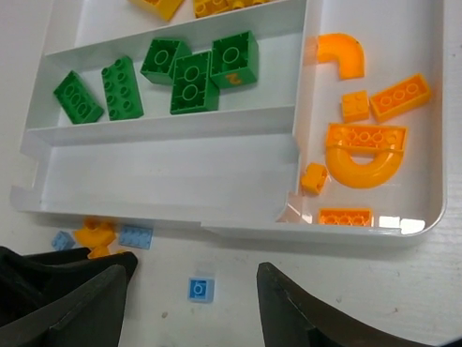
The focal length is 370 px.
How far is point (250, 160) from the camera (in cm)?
27.3
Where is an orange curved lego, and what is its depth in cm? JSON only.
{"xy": [343, 48], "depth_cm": 25.0}
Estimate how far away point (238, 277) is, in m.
0.264
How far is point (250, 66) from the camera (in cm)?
26.3
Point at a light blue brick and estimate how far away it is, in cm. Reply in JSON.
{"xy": [64, 242], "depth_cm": 33.4}
